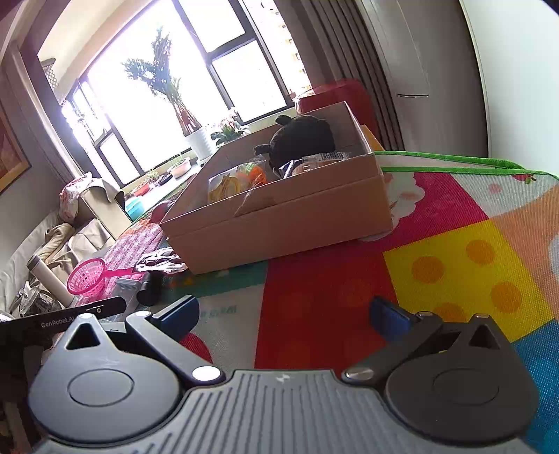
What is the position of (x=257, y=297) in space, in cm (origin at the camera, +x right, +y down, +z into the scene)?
(-2.0, 4.9, 20.1)

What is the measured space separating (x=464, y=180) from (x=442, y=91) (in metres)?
0.67

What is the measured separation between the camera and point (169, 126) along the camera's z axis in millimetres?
3150

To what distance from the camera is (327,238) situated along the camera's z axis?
0.21 metres

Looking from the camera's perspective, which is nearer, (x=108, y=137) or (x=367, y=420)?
(x=367, y=420)

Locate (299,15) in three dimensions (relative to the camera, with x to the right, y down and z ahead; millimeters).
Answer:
(66, -893, 768)

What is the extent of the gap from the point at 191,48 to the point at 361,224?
3.39m

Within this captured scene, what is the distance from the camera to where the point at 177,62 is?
2537mm

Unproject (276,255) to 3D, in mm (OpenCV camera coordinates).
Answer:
(-5, 18, 225)

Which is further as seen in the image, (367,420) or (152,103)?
(152,103)

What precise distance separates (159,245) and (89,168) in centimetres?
231.5

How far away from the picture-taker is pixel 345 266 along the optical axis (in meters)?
0.19

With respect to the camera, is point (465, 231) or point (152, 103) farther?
point (152, 103)

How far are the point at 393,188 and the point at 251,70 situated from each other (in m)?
3.04

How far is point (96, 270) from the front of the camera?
0.35m

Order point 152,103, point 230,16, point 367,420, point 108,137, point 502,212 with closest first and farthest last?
point 367,420
point 502,212
point 230,16
point 152,103
point 108,137

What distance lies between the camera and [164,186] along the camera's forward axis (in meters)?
3.16

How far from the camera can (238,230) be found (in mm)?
211

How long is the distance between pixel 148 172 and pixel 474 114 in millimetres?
4129

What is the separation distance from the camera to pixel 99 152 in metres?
3.52

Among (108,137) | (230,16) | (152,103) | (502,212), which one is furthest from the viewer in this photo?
(108,137)

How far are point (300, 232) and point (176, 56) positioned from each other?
3475 millimetres

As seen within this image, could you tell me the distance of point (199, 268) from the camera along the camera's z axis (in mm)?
250
